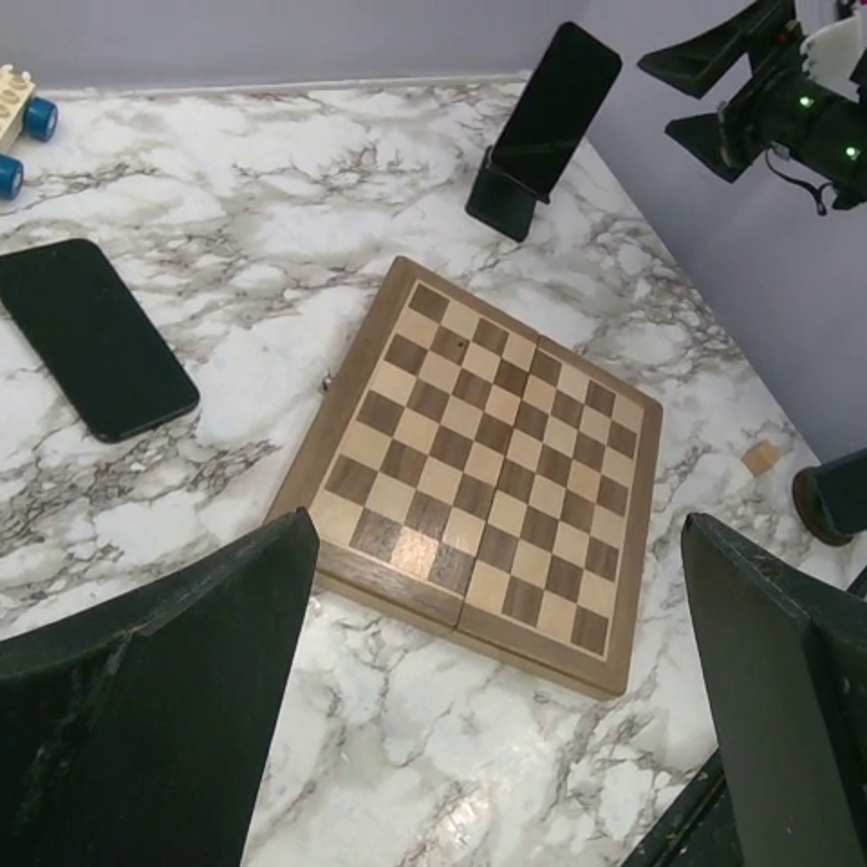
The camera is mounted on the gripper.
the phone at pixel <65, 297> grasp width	0.07 metres
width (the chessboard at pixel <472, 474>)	0.28 metres
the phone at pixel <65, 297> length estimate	0.15 metres
